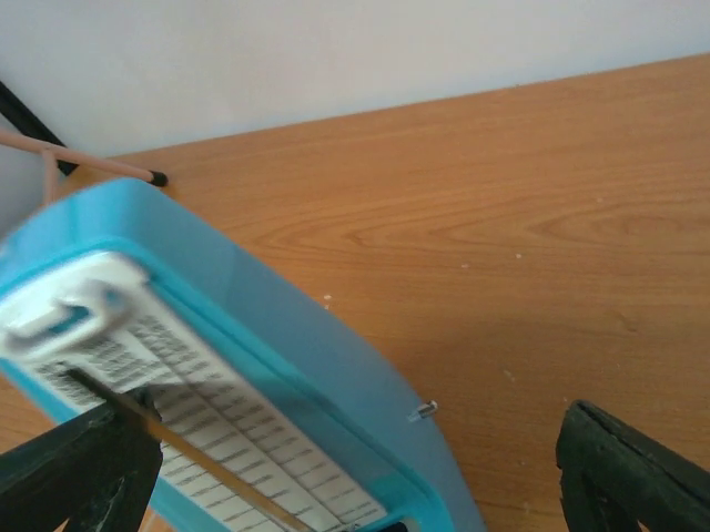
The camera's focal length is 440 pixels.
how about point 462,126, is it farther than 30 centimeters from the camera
yes
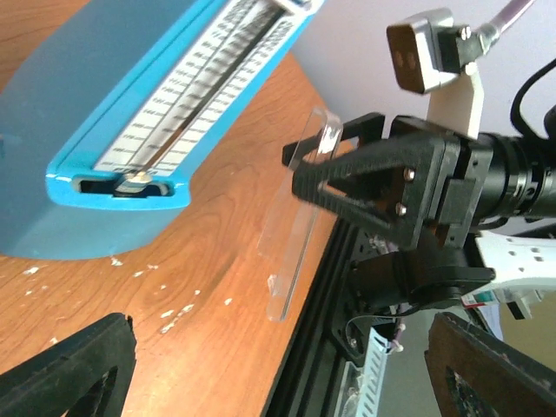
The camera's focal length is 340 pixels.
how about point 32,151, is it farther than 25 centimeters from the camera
no
